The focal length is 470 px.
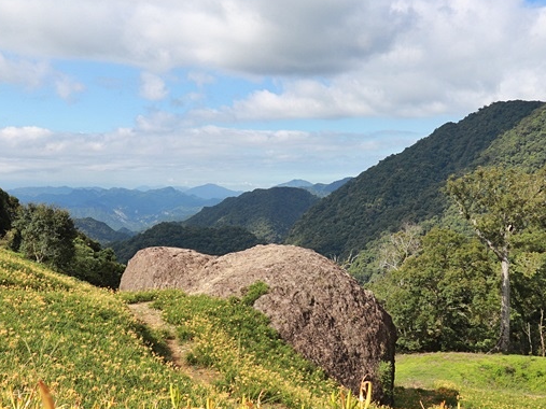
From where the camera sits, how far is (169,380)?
323 inches

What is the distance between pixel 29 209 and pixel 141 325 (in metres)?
25.2

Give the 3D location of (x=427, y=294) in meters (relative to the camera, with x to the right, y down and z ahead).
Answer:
(12.17, 7.14, 36.69)

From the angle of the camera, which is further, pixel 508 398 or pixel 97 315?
pixel 508 398

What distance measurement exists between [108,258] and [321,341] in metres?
33.0

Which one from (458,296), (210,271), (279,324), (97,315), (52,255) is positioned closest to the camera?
(97,315)

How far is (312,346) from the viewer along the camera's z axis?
39.6 ft

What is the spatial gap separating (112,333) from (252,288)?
15.1 feet

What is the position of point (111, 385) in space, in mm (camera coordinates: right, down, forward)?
(-2442, 2759, 7170)

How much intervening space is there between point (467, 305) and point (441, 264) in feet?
12.4

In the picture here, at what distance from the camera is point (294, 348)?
11.9 metres

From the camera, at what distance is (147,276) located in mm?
18950

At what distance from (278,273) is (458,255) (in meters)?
27.9

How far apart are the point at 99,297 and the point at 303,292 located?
5395mm

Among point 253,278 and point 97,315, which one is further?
point 253,278

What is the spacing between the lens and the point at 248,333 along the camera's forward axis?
1181cm

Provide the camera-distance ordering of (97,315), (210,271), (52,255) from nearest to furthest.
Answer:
1. (97,315)
2. (210,271)
3. (52,255)

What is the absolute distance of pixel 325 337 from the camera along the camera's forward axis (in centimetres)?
1237

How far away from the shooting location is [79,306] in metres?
10.7

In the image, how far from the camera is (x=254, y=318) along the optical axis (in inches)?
487

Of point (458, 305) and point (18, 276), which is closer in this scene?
point (18, 276)

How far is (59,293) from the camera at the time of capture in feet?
37.7

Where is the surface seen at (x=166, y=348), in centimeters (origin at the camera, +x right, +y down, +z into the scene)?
(-231, 314, 1027)
